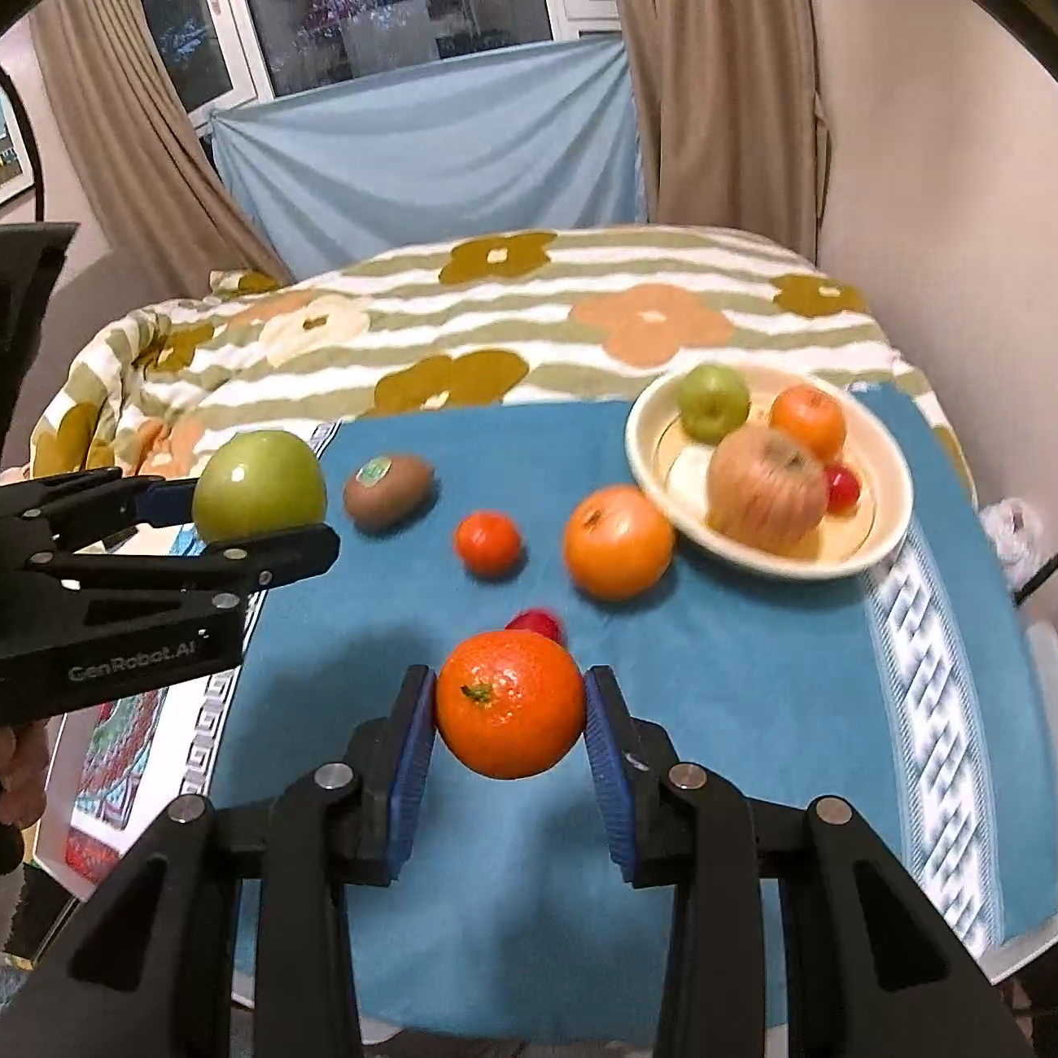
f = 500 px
<question>What's the grasp width for the mandarin seen at (x=511, y=705)?</question>
<answer>3.5 centimetres wide.</answer>
<question>I want to know how far the mandarin seen at (x=511, y=705) is from the camera.</question>
<answer>10.3 centimetres, roughly.</answer>
<question>How far is the bowl seen at (x=887, y=522) from the mandarin seen at (x=511, y=705)?</question>
<answer>About 28.4 centimetres, straight-line.</answer>
